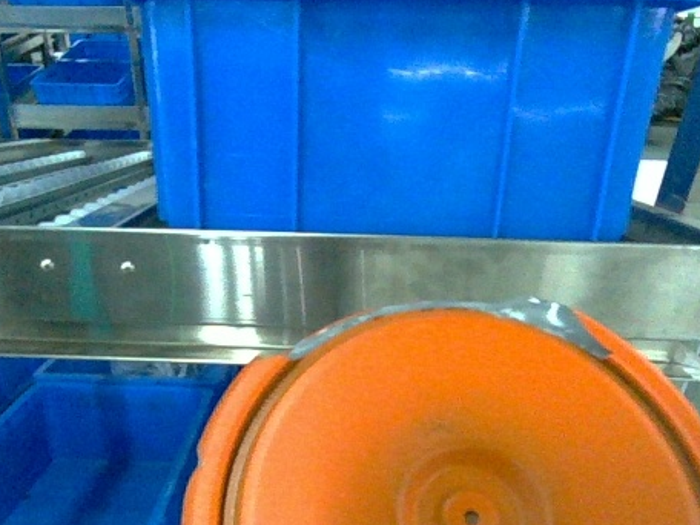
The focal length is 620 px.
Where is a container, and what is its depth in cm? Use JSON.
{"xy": [341, 99], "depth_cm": 38.8}
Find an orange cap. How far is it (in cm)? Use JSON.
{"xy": [450, 505], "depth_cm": 8.0}
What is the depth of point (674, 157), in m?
0.544
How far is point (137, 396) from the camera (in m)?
1.090
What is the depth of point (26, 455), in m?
1.019
